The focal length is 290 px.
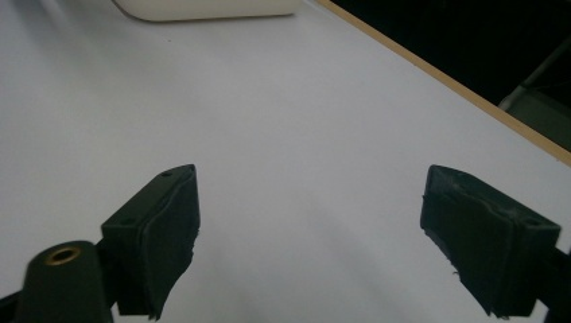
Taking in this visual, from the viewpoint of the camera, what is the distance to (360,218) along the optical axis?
0.640 feet

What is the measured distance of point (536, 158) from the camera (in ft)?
1.033

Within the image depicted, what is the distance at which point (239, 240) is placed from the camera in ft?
0.535

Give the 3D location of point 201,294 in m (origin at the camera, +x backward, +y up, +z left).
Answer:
(-0.139, -0.063, 0.040)

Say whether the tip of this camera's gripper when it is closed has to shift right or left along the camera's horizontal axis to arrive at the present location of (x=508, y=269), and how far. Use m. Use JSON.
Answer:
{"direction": "right", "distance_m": 0.041}

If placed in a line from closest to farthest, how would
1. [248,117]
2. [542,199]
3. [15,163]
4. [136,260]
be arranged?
[136,260] → [15,163] → [248,117] → [542,199]

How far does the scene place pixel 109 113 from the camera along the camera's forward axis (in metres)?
0.204

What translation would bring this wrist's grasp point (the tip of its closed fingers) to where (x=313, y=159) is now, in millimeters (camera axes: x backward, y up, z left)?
(-111, 8, -13)

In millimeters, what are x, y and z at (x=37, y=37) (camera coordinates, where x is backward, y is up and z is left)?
(-242, 104, 207)

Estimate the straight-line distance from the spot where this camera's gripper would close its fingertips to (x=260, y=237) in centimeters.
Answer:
7.0

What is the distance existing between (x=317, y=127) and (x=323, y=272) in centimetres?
12.8

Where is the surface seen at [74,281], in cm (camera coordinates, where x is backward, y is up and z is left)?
(-5.2, -2.2, 3.8)

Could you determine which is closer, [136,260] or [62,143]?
[136,260]

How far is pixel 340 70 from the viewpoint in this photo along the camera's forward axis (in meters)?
0.337

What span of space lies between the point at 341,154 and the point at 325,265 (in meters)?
0.099

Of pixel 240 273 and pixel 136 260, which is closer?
pixel 136 260

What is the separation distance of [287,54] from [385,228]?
0.739 feet

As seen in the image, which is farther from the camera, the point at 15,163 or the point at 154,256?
the point at 15,163

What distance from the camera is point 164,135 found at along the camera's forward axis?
203 millimetres

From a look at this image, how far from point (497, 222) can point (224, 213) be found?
0.136 meters

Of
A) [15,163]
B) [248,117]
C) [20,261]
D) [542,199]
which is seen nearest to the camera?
[20,261]

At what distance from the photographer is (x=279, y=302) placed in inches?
5.73

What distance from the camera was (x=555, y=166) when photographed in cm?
31.4

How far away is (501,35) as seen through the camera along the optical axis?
132.9 cm

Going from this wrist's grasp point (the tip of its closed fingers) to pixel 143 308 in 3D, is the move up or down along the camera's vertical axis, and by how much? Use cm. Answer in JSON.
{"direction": "down", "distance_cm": 2.6}

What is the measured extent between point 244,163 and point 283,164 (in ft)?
0.093

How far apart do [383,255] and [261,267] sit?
77 mm
